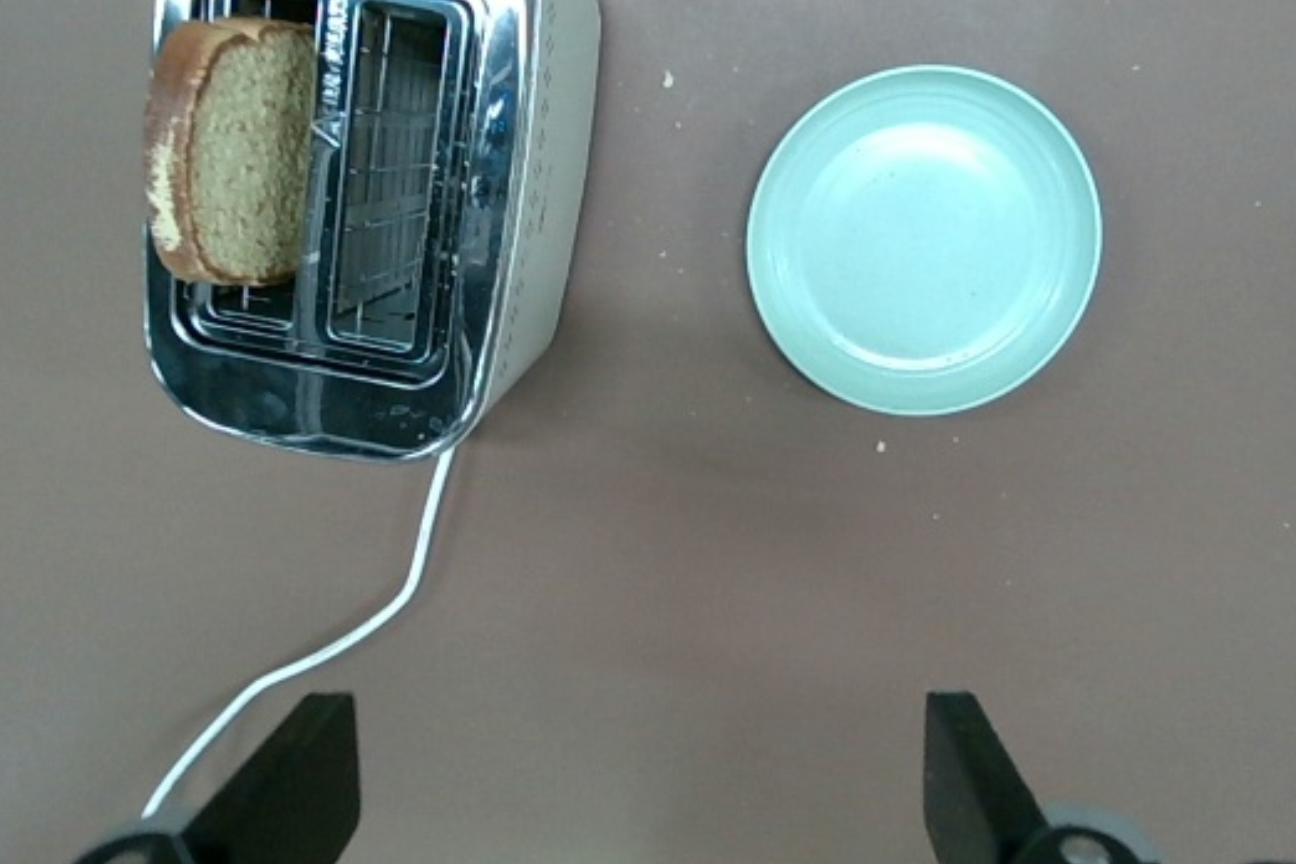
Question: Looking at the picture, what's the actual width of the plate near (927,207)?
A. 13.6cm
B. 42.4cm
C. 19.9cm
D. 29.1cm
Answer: C

